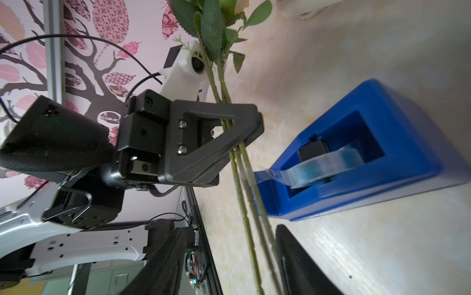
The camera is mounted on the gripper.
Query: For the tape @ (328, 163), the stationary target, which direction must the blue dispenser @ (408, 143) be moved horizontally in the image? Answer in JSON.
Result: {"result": "left"}
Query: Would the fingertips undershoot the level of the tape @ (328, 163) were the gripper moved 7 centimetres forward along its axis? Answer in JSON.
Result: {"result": false}
